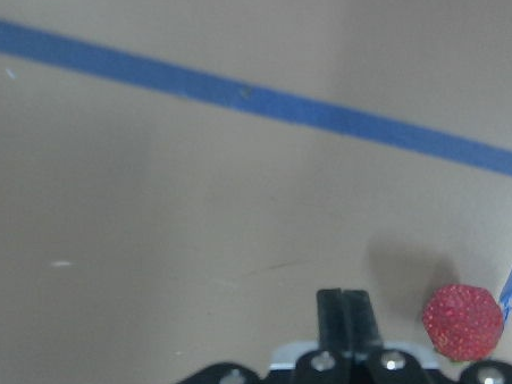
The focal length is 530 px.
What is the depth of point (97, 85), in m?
0.17
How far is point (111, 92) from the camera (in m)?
0.17
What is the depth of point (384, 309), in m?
0.23
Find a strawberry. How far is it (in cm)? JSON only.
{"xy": [461, 315], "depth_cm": 22.4}
